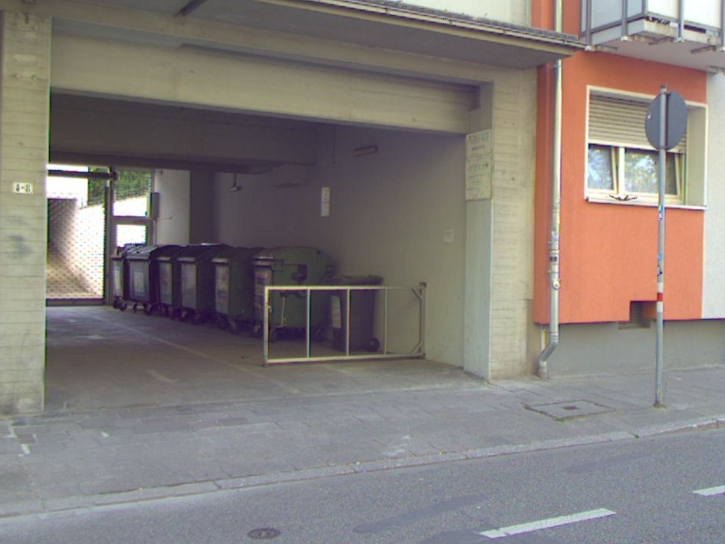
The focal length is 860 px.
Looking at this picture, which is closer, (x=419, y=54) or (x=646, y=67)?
(x=419, y=54)

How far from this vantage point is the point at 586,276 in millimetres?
10483

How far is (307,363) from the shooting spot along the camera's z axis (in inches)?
401

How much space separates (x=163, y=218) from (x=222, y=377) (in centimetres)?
1226

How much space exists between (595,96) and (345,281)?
3.95m

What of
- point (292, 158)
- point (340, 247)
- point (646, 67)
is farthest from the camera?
point (292, 158)

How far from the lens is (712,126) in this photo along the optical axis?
37.8 ft

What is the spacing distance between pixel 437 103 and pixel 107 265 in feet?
44.0

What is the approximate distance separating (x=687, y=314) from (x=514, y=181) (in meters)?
3.46

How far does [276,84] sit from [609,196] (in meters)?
4.38

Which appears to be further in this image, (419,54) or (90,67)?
(419,54)

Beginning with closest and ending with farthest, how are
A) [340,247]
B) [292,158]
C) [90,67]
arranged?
[90,67] < [340,247] < [292,158]

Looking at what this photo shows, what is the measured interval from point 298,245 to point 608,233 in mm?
4848

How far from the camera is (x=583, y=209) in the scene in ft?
34.3

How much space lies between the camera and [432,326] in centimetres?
1131

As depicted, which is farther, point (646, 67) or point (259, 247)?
point (259, 247)

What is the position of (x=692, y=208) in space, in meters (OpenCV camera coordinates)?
(4.42, -0.81, 11.37)

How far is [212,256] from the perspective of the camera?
50.2ft

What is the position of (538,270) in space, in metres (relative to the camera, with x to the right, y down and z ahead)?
(2.10, -0.02, 10.16)

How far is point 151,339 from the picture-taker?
12584 mm

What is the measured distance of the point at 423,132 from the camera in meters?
11.5

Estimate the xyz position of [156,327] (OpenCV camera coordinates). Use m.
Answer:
(-3.37, 0.87, 14.28)

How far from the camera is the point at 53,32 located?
8.21 metres
